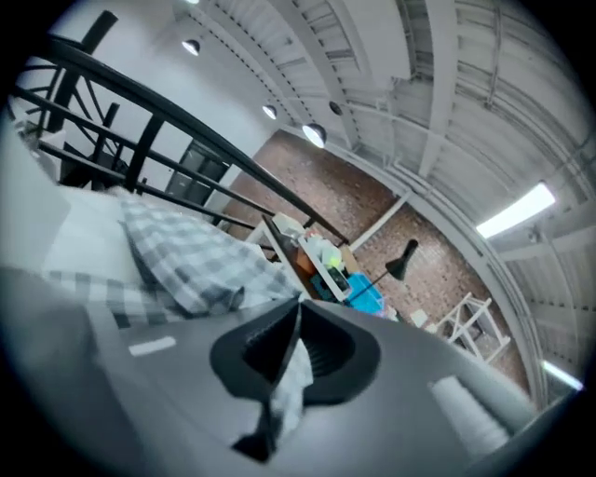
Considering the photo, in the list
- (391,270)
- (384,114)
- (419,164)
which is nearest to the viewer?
(391,270)

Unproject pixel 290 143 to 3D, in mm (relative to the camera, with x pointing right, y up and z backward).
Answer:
(-346, 3122, -4541)

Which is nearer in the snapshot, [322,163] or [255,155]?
[322,163]

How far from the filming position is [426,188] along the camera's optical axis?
1841mm

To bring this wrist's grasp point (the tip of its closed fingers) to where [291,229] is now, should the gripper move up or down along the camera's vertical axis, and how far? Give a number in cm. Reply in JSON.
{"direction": "up", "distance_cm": 6.5}

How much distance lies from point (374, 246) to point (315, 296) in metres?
2.300

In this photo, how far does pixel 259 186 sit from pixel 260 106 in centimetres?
306.4

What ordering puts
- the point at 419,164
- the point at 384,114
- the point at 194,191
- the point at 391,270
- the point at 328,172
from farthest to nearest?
the point at 194,191 > the point at 328,172 > the point at 419,164 > the point at 384,114 > the point at 391,270

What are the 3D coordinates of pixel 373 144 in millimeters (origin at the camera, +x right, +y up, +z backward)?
(1688, 1976, -2696)

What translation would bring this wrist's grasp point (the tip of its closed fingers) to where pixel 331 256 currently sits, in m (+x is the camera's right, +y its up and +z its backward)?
(0.163, -0.072, -0.579)

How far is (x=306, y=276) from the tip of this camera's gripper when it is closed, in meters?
0.626

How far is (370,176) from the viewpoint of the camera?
2843mm

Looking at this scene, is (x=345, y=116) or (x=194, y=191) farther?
(x=194, y=191)

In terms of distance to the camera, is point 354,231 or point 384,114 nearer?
point 384,114

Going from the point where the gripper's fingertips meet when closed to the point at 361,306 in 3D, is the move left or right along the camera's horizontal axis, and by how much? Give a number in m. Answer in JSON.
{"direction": "right", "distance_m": 0.398}

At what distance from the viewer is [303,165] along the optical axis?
393.9cm

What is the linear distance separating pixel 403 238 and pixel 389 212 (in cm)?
54.8

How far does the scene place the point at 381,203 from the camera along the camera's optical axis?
2595 mm

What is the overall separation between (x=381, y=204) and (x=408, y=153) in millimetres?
1116

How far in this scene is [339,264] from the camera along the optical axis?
2.417 feet

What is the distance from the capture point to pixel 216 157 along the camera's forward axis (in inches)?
189.17

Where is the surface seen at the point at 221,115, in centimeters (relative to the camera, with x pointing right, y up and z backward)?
(-268.3, 394.5, -361.9)

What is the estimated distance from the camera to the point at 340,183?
3174 millimetres

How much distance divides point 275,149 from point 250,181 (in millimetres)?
1562

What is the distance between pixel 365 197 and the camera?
9.167ft

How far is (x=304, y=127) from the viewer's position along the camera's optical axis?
2160 mm

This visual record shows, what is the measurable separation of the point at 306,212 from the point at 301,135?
4.326 metres
